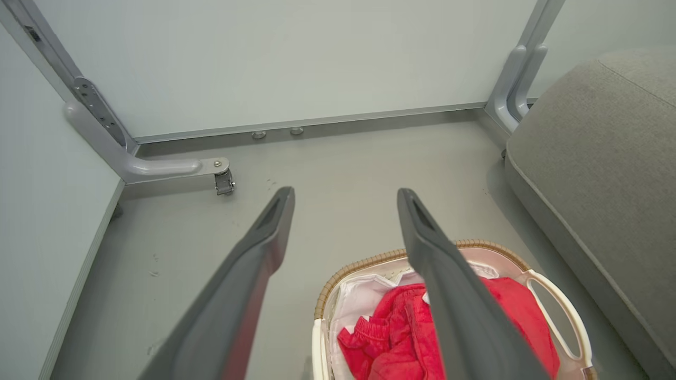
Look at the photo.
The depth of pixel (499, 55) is 62.2 centimetres.
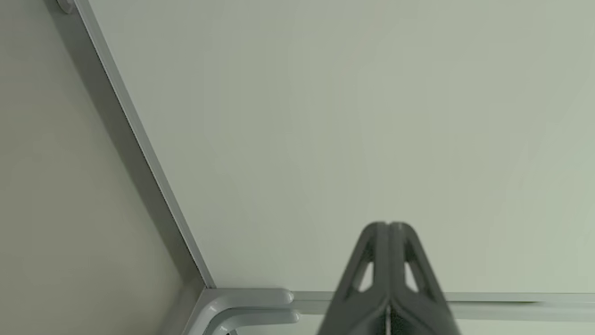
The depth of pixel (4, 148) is 59.3 centimetres.
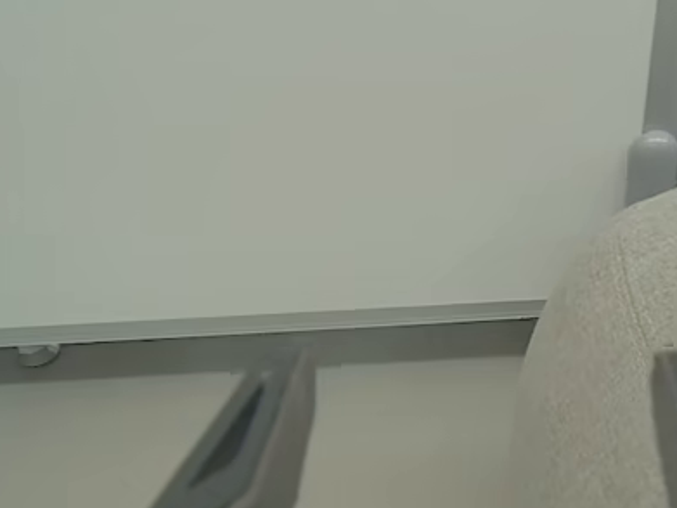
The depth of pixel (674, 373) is 9.7 centimetres.
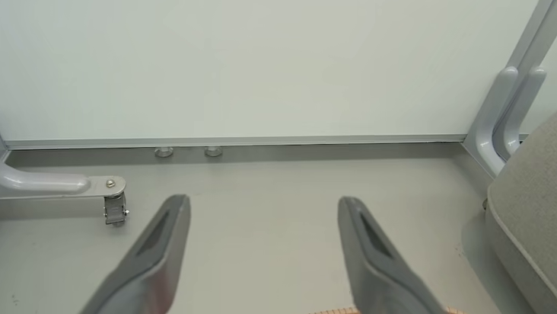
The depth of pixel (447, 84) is 74.1 centimetres.
